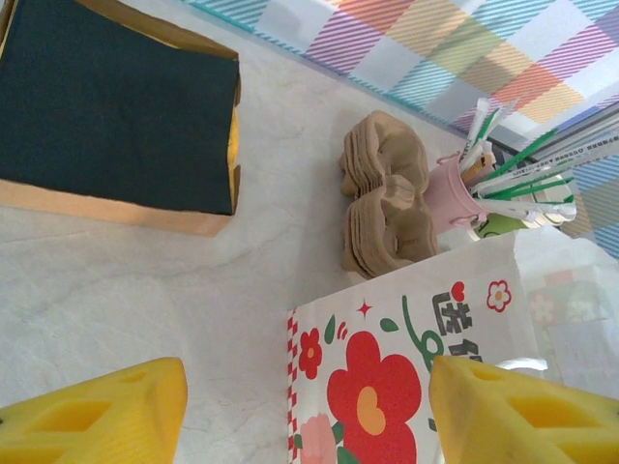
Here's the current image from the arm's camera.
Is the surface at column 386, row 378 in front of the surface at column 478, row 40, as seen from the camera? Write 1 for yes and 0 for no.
1
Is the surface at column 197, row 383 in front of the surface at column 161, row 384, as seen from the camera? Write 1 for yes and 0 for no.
0
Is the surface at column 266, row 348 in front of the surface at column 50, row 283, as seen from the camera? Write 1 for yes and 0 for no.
0
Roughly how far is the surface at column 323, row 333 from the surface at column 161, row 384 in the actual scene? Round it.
About 28 cm apart.
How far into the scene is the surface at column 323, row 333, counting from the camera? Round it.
34 cm, roughly.
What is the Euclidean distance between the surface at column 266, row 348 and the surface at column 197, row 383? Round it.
Straight line: 8 cm.
